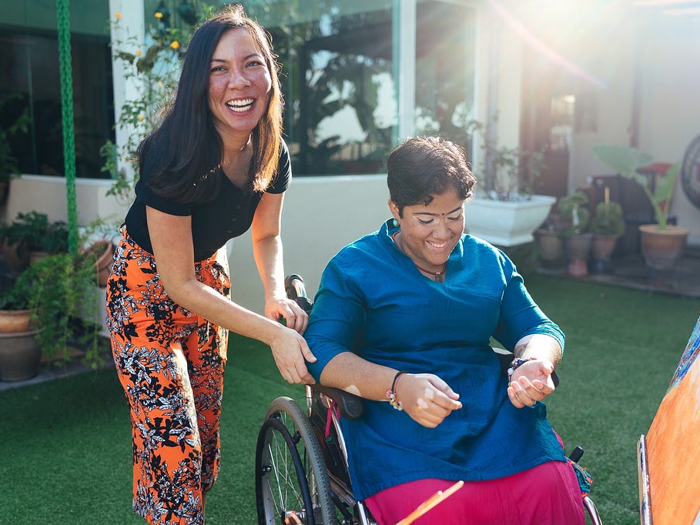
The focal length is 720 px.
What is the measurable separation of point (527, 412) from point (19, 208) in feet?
15.9

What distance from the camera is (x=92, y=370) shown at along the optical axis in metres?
4.11

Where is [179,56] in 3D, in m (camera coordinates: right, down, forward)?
(-1.01, -1.22, 4.25)

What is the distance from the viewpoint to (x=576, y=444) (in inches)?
122

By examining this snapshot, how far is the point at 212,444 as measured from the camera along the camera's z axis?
217 centimetres

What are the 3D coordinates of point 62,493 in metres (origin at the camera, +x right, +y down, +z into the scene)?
(-1.09, 0.88, 2.74)

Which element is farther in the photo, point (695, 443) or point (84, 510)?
point (84, 510)

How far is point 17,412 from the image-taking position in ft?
11.5

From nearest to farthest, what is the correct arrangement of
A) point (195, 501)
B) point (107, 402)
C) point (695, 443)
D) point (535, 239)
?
point (695, 443) < point (195, 501) < point (107, 402) < point (535, 239)

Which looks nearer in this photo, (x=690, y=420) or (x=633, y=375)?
(x=690, y=420)

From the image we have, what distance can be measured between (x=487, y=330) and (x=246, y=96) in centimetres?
86

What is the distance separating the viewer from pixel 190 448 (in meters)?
1.83

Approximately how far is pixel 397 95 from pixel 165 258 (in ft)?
14.1

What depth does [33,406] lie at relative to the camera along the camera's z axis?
3.60 m

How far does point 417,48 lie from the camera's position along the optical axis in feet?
20.2

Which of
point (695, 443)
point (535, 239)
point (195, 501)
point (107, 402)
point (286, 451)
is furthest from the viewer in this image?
point (535, 239)

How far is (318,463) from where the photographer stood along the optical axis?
5.52ft

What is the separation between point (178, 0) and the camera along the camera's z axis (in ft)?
14.5

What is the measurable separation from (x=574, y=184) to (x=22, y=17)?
6.77 metres

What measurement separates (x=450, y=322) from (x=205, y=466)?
897 millimetres

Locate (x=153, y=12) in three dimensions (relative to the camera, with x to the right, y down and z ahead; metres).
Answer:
(-1.18, -1.51, 4.33)

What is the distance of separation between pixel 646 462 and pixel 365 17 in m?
4.68
